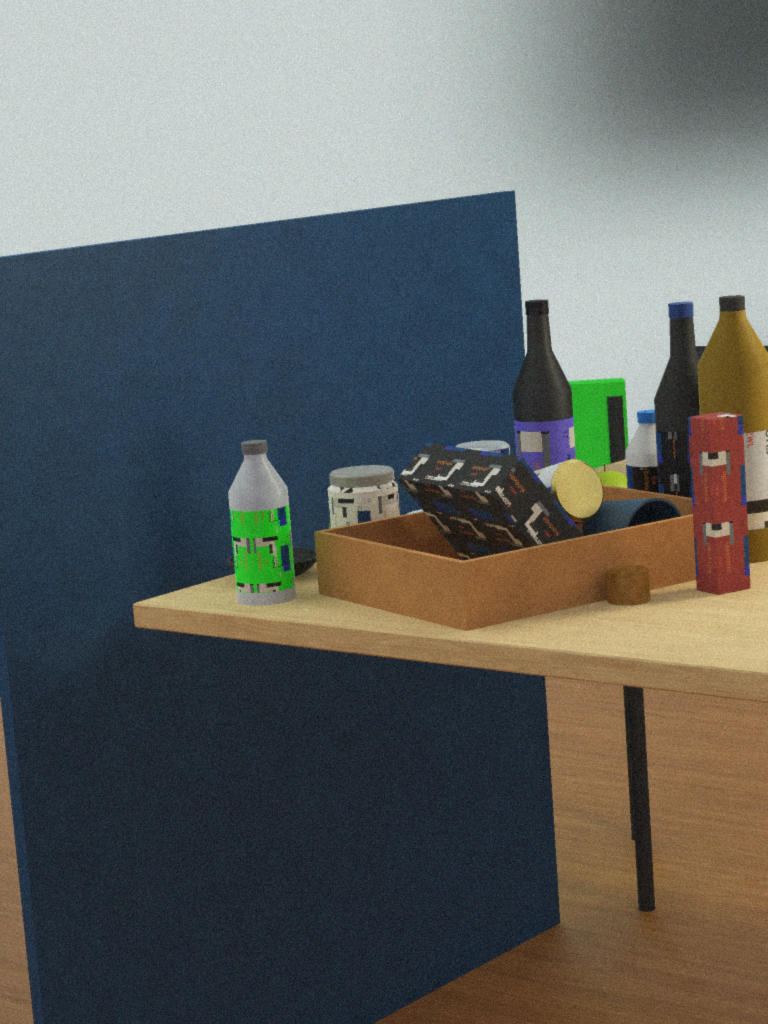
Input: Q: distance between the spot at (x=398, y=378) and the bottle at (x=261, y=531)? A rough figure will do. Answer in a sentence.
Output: From the spot at (x=398, y=378) to the bottle at (x=261, y=531) it is 85 centimeters.
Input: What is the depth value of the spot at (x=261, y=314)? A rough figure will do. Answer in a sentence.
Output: The camera is separated from the spot at (x=261, y=314) by 332 centimeters.
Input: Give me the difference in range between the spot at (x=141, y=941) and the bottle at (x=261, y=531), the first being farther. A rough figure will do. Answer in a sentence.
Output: Seen from the camera, the spot at (x=141, y=941) lies further off than the bottle at (x=261, y=531) by about 45 centimeters.
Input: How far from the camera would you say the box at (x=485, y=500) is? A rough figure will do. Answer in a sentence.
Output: The box at (x=485, y=500) is at a depth of 267 centimeters.
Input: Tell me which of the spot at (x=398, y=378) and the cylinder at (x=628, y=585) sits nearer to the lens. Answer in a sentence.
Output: Of the cylinder at (x=628, y=585) and the spot at (x=398, y=378), the one nearer the lens is the cylinder at (x=628, y=585).
